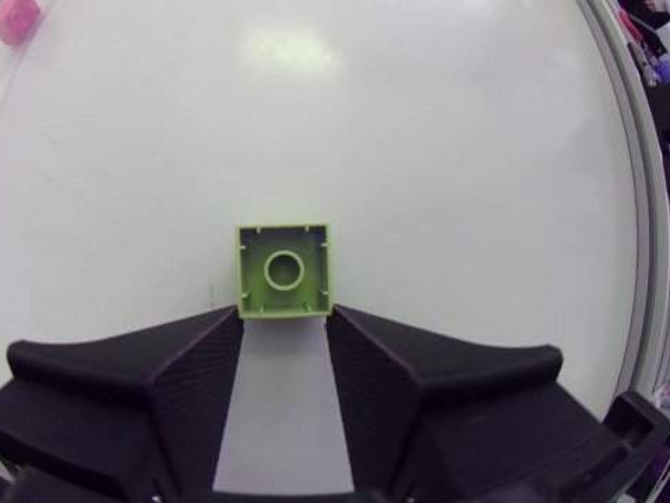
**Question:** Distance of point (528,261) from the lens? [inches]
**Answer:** Roughly 5.9 inches from the viewpoint.

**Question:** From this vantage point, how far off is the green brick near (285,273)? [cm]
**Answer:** The camera is 10.7 centimetres from the green brick near (285,273).

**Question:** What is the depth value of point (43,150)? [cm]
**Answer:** The depth is 10.1 centimetres.

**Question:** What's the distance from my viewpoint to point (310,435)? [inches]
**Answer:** Close to 4.9 inches.

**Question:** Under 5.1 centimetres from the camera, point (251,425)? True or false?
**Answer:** false

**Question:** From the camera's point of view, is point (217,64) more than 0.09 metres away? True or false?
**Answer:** true

